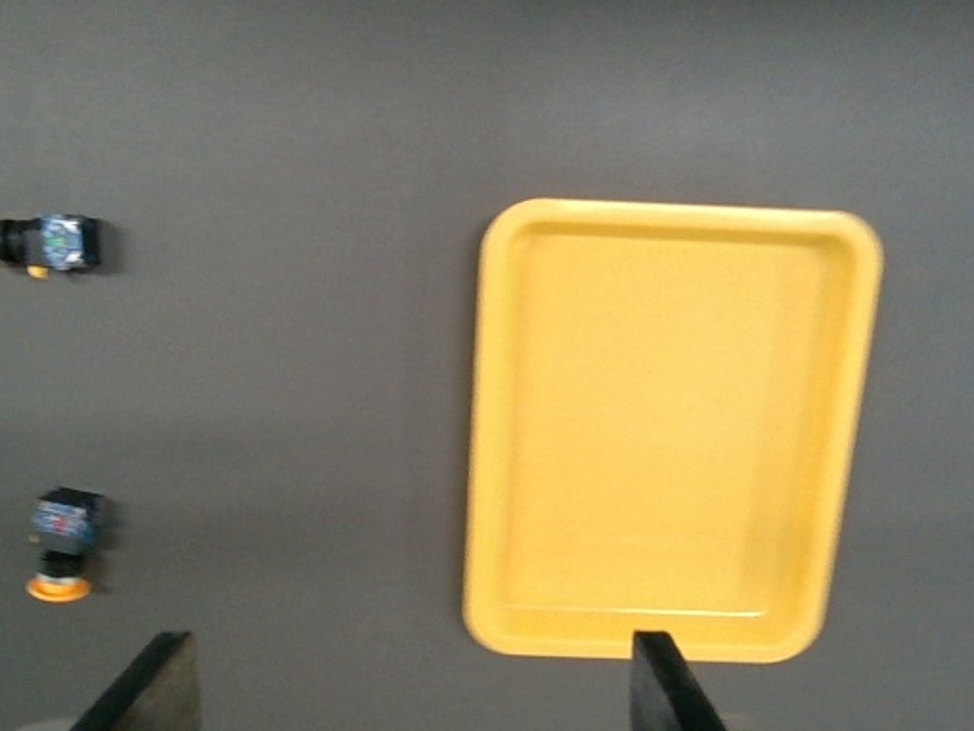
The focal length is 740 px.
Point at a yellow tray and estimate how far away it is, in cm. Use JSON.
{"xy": [672, 435], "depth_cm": 54.4}
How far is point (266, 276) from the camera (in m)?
0.525
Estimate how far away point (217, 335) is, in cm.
53.6
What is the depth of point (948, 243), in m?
0.512
